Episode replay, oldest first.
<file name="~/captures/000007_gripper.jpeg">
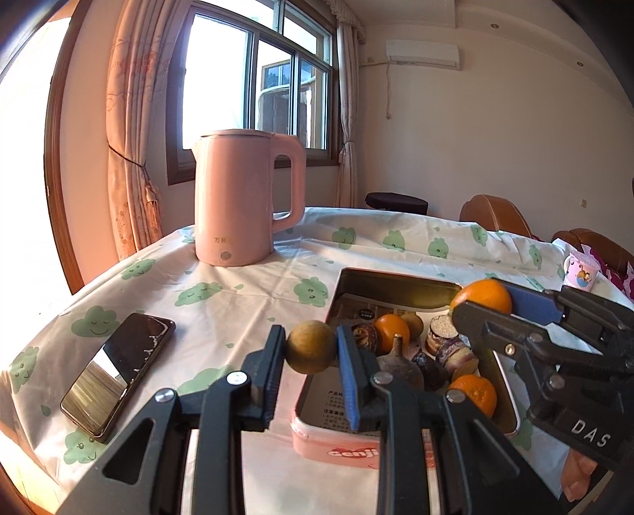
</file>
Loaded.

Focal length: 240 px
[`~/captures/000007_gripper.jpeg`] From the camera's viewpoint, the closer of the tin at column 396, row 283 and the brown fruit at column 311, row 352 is the brown fruit.
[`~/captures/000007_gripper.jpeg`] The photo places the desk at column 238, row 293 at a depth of 11.9 inches.
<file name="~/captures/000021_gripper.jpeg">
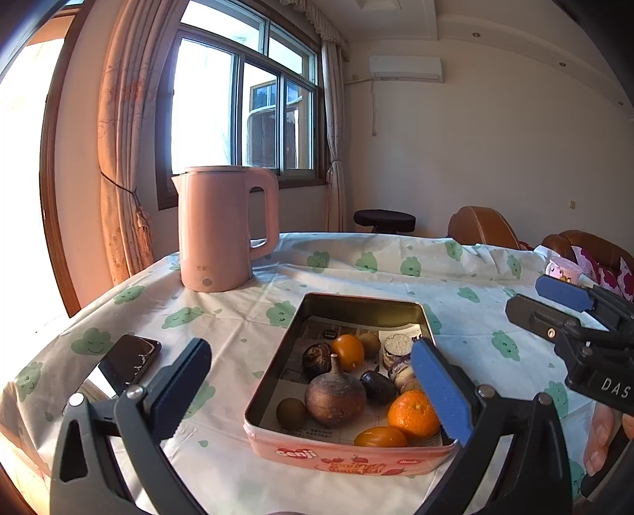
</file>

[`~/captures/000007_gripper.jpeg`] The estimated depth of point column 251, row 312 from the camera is 10.5 inches.
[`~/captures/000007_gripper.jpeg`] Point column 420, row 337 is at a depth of 9.2 inches.
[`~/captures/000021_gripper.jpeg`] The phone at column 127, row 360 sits 8.3 inches from the camera.
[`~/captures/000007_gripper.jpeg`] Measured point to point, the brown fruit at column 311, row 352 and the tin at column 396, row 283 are 7.7 inches apart.
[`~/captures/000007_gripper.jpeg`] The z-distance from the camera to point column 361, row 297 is 11.4 inches.
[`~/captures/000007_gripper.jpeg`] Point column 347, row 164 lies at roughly 87.4 inches from the camera.
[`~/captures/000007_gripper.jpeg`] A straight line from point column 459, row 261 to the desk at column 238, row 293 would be 16.1 inches long.
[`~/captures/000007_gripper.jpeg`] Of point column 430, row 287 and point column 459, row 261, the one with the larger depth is point column 459, row 261.
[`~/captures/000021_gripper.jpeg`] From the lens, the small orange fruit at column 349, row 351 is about 9.0 inches away.
